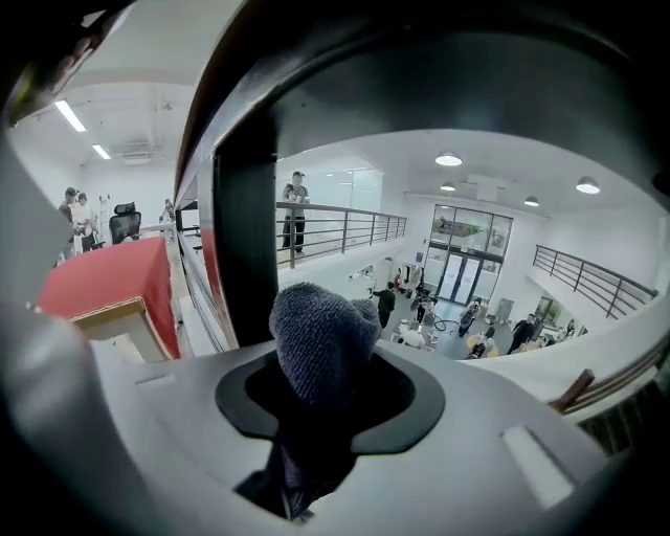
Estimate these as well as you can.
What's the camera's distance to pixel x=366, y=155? 2607 mm
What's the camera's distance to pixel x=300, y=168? 5098 mm
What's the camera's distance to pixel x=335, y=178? 4545 mm
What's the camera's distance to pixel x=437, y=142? 3021 mm
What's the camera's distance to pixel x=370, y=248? 3564 mm
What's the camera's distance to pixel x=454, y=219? 5154 mm
